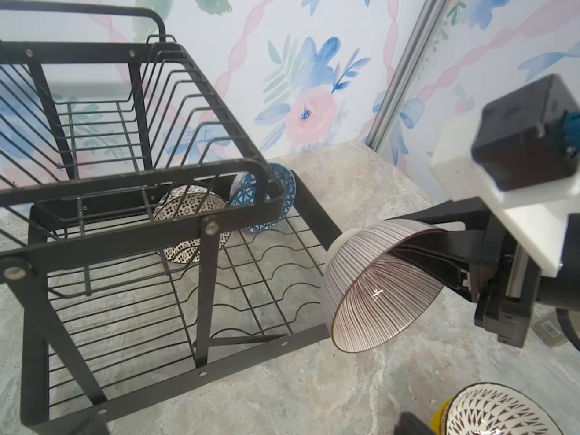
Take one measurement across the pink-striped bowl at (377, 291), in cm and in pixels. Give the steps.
Actual span ≈ 10.6 cm
Edge pixels: (380, 345), (384, 221)
Span in pixels = √((384 − 380)² + (345 − 221)²) = 124 px
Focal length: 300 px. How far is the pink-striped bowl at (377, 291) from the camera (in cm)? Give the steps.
Depth = focal length × actual span / span in pixels = 300 × 10.6 / 124 = 25.6 cm
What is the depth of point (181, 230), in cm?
16.8
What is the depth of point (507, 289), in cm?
17.1
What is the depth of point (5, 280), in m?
0.14
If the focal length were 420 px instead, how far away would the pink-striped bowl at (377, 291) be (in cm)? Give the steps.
Depth = focal length × actual span / span in pixels = 420 × 10.6 / 124 = 35.9 cm
